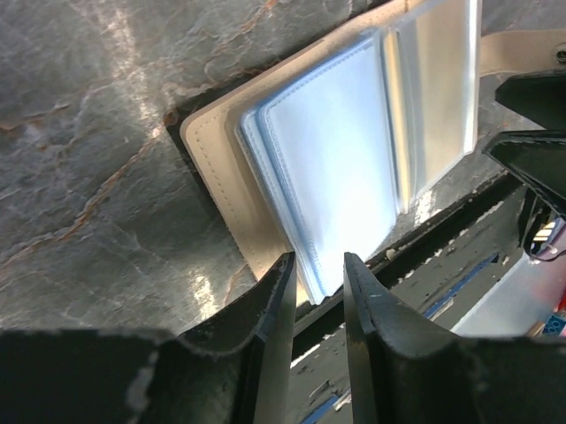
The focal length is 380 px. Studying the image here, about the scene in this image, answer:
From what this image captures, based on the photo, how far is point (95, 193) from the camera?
0.109 meters

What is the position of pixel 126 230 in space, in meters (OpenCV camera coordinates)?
(-0.046, 0.005, 0.118)

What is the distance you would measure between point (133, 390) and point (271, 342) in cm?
4.4

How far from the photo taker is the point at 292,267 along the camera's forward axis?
0.127m

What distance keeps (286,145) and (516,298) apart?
474 mm

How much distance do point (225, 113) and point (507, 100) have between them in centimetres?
14.6

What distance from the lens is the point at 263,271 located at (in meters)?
0.153

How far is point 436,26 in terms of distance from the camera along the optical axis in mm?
156

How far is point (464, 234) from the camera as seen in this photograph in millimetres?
281

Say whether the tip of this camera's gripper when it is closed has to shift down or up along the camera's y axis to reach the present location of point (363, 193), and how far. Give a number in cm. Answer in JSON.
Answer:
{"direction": "up", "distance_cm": 2.7}

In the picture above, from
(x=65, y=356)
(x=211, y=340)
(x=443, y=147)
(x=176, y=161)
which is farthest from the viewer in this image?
(x=443, y=147)

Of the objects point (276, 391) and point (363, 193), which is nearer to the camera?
point (276, 391)

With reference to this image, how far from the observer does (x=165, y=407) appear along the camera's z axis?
3.5 cm

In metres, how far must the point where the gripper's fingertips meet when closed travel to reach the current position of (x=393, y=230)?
0.082

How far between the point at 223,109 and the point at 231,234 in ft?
0.156

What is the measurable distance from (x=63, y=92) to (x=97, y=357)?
8.2 cm

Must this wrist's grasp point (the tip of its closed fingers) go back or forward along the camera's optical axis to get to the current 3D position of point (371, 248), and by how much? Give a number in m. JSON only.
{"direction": "forward", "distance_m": 0.032}

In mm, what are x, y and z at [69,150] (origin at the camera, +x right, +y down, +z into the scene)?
(-53, -15, 101)

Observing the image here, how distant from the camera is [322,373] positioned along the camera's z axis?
0.225 metres

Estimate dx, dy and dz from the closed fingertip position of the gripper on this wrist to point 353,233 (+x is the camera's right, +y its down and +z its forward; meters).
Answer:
(0.017, -0.009, 0.018)

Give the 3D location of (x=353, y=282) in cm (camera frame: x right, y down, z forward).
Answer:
(2.0, 2.0, 10.8)

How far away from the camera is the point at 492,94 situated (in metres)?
0.223

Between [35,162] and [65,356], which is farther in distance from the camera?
[35,162]

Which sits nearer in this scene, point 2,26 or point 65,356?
point 65,356

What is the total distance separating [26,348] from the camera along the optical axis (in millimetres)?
35

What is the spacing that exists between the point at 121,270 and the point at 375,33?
11.8cm

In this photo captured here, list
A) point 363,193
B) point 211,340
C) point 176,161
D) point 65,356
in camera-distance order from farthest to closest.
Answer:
point 363,193
point 176,161
point 211,340
point 65,356
